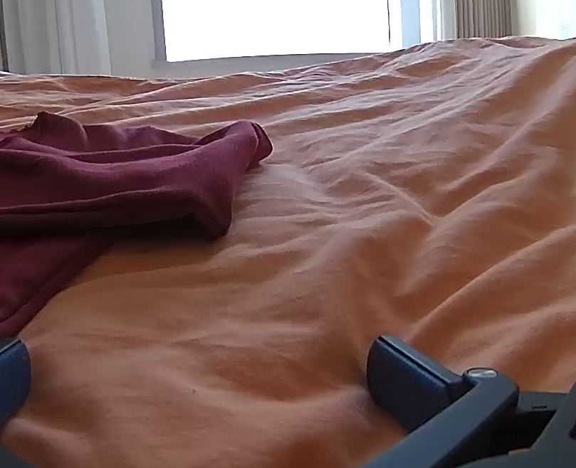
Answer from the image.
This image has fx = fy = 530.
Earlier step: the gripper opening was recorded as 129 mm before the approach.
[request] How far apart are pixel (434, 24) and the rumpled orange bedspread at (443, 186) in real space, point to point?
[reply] 251 centimetres
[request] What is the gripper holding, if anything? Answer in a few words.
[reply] Nothing, it is empty.
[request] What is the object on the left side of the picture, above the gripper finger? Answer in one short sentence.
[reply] It is a folded piece of maroon fabric.
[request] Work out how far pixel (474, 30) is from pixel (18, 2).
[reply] 237 centimetres
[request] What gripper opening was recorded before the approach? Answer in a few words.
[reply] 129 mm
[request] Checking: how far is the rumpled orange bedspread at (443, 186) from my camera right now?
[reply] 28 centimetres
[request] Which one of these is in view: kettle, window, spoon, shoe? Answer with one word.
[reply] Window
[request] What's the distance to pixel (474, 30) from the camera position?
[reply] 244 centimetres
